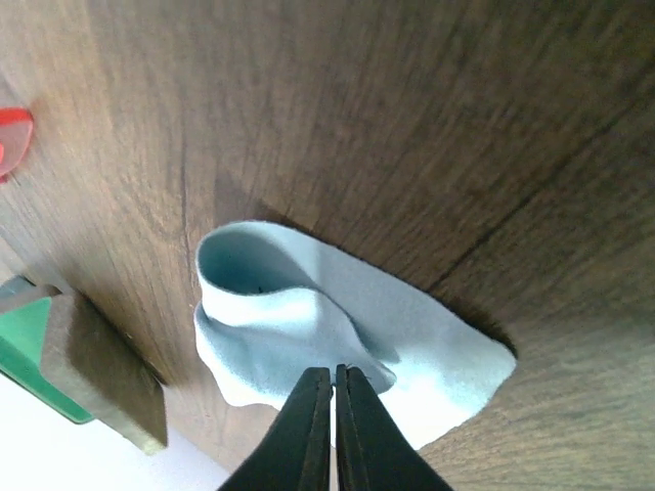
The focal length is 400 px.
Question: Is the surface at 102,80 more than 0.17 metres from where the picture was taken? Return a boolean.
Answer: false

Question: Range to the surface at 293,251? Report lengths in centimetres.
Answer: roughly 8.5 centimetres

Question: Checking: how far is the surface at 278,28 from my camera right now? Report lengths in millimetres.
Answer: roughly 53 millimetres

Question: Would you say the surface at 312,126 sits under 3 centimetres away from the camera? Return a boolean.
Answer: false

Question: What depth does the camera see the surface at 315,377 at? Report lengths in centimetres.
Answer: roughly 8.5 centimetres

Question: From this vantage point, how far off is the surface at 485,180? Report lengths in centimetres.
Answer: roughly 5.1 centimetres

